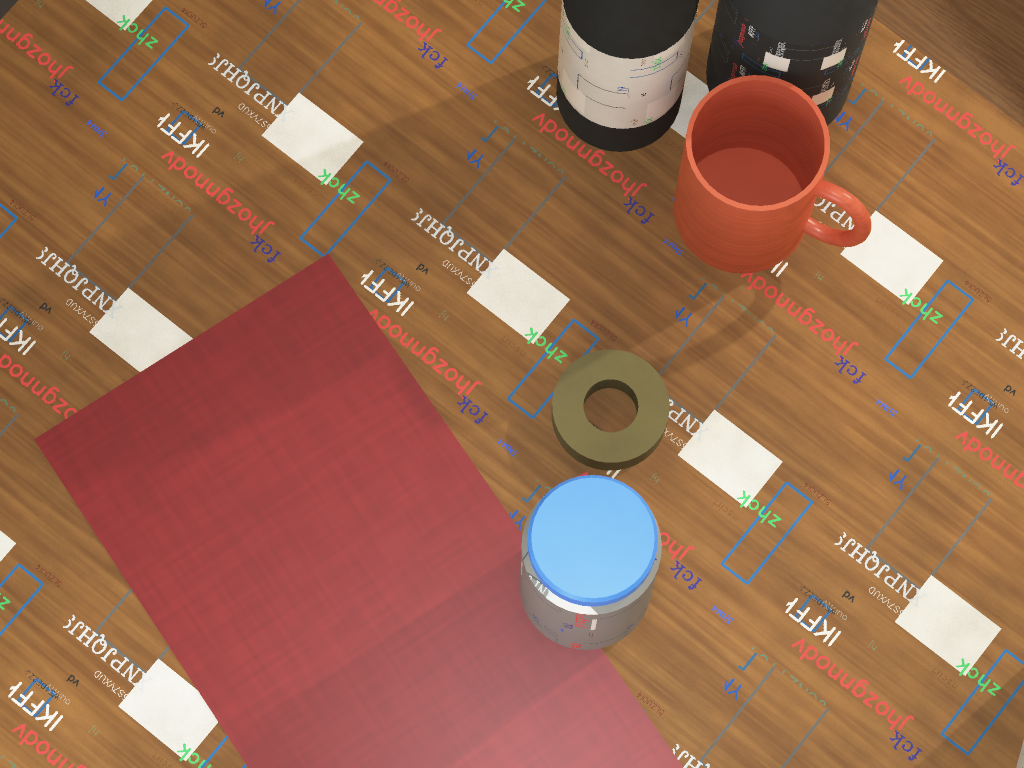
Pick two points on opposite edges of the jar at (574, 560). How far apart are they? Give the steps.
Real size ≈ 7.5 cm
Endpoints: (521, 556), (657, 568)
Apparent size = √((657 − 521)² + (568 − 556)²) = 137 px
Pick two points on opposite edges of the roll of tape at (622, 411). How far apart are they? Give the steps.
Real size ≈ 6.8 cm
Endpoints: (552, 400), (667, 419)
Apparent size = √((667 − 552)² + (419 − 400)²) = 117 px
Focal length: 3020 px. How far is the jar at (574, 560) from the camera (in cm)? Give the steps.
Depth = focal length × real size / apparent size = 3020 × 7.5 / 137 = 165.3 cm
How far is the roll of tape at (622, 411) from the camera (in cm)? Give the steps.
Depth = focal length × real size / apparent size = 3020 × 6.8 / 117 = 175.5 cm
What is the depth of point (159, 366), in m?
1.780
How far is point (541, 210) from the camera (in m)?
1.809
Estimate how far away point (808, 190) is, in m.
1.693
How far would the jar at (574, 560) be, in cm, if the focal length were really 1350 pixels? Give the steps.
Depth = focal length × real size / apparent size = 1350 × 7.5 / 137 = 73.9 cm
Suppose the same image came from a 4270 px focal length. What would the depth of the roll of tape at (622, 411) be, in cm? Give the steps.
Depth = focal length × real size / apparent size = 4270 × 6.8 / 117 = 248.2 cm
